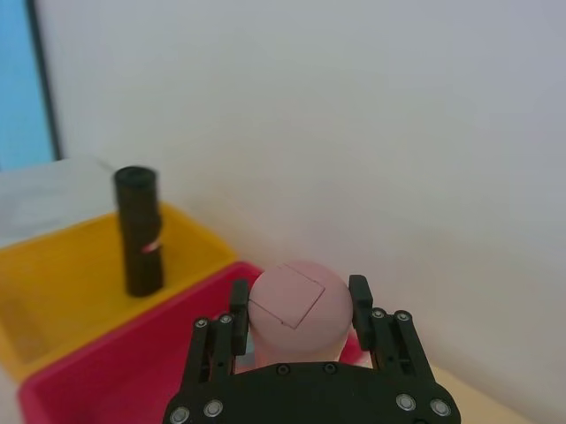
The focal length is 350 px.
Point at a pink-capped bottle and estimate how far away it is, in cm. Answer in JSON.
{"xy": [296, 309], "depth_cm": 15.7}
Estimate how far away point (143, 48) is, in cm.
46.6
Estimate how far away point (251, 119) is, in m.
0.39
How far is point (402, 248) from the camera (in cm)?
30.5
